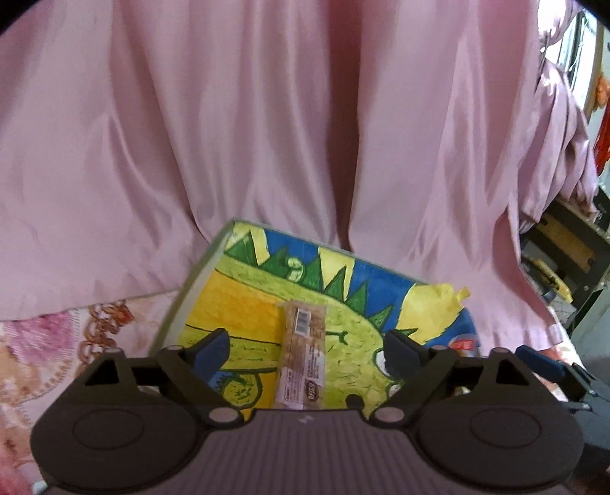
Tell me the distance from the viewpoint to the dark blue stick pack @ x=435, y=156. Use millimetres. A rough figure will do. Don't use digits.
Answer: Not found
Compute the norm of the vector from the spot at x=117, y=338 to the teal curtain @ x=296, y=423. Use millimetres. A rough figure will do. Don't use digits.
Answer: Not visible
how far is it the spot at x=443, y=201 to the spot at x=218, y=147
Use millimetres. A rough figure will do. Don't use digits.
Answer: Three hundred thirty-five millimetres
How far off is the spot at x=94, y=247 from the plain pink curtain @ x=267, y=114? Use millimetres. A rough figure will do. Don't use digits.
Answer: Two hundred fifty-eight millimetres
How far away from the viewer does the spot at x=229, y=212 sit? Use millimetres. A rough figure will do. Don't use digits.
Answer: Three hundred fifty-six millimetres
